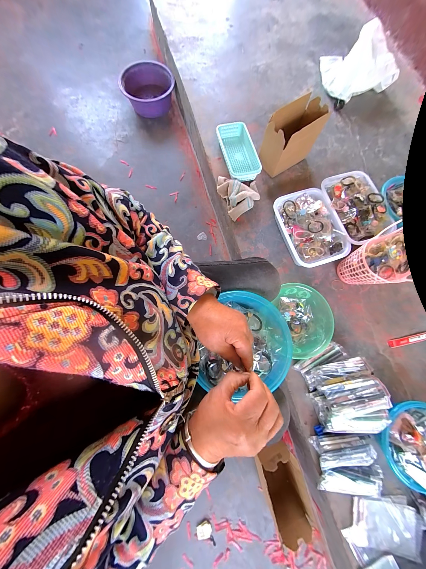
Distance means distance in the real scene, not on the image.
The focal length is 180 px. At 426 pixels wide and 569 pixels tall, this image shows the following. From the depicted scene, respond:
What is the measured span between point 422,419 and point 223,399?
0.75 meters

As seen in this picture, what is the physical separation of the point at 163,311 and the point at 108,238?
0.10 meters

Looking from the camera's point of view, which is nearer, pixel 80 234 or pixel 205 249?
pixel 80 234

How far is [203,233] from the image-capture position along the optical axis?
0.92 metres

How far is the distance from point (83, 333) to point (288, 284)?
61.0 cm

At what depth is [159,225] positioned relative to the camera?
31.6 cm

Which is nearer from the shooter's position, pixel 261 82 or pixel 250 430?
pixel 250 430

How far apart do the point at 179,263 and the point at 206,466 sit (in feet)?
0.84

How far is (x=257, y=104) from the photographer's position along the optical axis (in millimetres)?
845

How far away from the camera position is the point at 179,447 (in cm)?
21.7

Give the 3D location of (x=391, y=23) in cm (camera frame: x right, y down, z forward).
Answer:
(91.4, -133.5, 93.4)

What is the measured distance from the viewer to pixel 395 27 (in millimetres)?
920

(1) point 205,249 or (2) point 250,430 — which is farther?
(1) point 205,249

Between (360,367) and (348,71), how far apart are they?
124.8cm

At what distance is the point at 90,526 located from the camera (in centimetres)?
10.1

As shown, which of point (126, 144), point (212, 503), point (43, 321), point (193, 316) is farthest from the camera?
point (126, 144)

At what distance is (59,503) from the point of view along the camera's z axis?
0.319 ft

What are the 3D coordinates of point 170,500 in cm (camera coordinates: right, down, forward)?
(-4.8, 24.3, 20.6)

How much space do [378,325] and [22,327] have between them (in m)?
0.92

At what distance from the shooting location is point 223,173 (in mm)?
772

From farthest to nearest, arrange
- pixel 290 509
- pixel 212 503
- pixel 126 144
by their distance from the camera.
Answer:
pixel 126 144 > pixel 212 503 > pixel 290 509

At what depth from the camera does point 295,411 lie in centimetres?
61.3

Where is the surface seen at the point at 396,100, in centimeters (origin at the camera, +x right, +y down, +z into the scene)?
(90.8, -90.8, 90.1)
